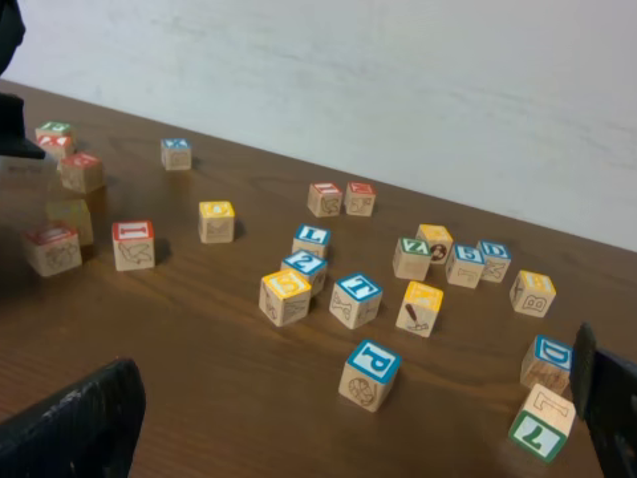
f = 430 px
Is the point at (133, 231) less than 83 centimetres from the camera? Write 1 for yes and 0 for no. 1
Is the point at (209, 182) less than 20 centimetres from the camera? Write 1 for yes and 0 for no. 0
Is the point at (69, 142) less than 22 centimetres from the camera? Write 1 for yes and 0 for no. 0
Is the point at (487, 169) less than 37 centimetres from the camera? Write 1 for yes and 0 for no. 0
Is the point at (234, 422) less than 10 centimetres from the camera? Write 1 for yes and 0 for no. 0
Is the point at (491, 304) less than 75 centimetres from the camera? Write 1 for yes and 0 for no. 1
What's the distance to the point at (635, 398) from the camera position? Its depth is about 7.2 centimetres.
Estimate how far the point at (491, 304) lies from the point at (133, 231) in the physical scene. I get 33.7 centimetres.
